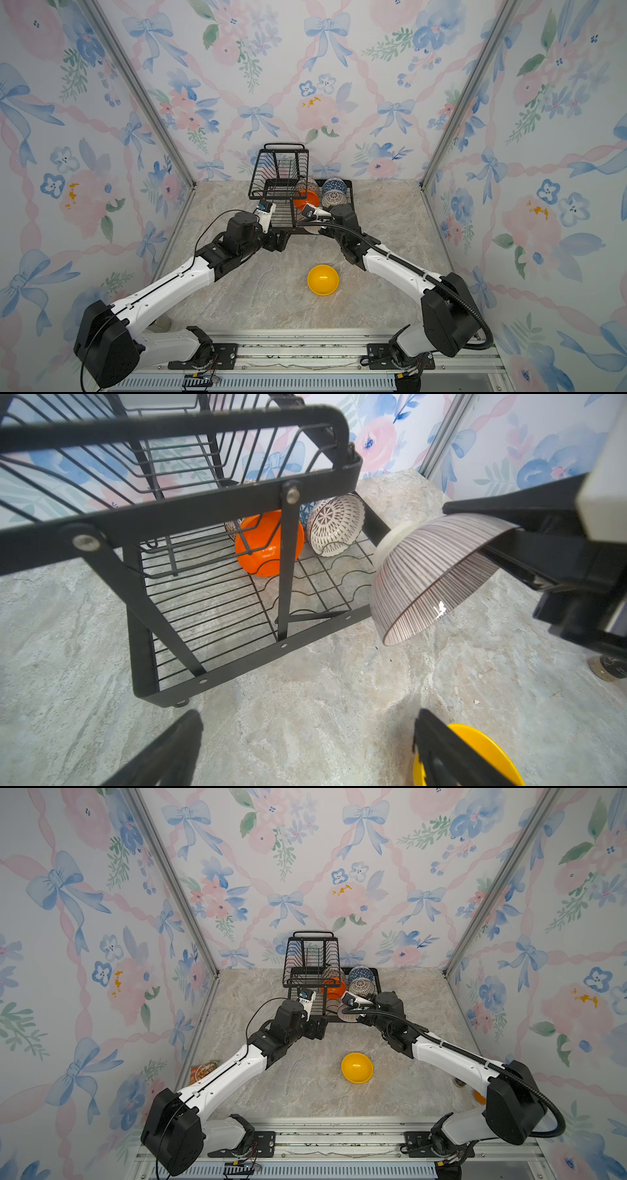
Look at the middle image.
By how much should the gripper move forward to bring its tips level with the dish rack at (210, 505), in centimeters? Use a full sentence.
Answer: The fingertips would come level with the dish rack at (210, 505) after a forward move of 5.6 cm.
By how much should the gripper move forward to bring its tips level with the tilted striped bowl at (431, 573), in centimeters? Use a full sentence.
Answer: The fingertips would come level with the tilted striped bowl at (431, 573) after a forward move of 5.4 cm.
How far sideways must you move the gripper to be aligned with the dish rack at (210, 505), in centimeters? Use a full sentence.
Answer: To line the gripper up with the dish rack at (210, 505), it needs to move 4.8 cm to the left.
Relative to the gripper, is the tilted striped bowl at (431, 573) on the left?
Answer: no
